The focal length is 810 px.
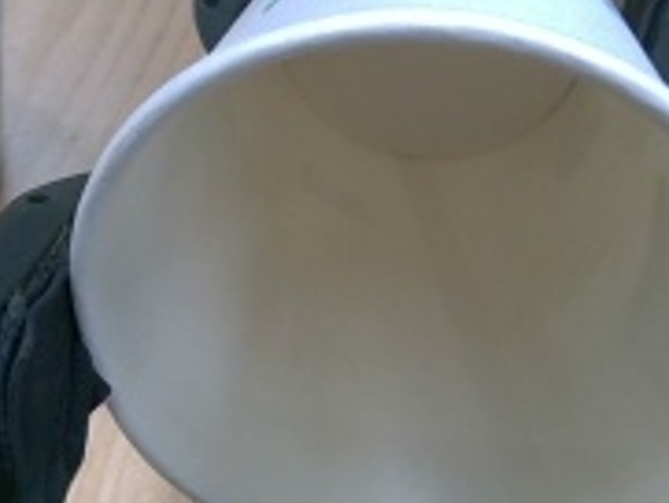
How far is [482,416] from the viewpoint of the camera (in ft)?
0.31

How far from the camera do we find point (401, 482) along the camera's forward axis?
0.299ft

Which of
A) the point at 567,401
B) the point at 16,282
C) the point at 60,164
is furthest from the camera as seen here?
the point at 60,164

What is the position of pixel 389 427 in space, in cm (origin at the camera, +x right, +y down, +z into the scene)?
(0.6, 2.0, 9.5)

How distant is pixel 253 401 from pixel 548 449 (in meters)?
0.03

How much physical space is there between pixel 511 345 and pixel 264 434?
0.104 ft

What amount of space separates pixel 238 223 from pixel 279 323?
0.045 feet

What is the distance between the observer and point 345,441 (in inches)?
3.69

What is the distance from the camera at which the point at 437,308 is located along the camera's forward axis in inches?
4.15

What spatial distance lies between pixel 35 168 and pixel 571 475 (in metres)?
0.19

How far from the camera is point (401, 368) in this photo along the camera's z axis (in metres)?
0.10

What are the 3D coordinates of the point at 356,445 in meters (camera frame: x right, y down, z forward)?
(0.002, 0.022, 0.094)

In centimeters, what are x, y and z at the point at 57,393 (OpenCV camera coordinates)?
(-2.6, 1.3, 7.5)

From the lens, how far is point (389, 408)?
97 mm

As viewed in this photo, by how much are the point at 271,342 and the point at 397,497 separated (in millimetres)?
23

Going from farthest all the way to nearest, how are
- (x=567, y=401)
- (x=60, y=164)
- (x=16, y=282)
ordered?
(x=60, y=164)
(x=567, y=401)
(x=16, y=282)

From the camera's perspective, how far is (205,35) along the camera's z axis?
13.4 centimetres

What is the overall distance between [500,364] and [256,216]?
0.117ft

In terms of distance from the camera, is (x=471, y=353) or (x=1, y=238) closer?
(x=1, y=238)

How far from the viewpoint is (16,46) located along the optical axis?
0.25m

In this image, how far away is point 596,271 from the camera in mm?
95

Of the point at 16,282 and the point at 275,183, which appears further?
the point at 275,183
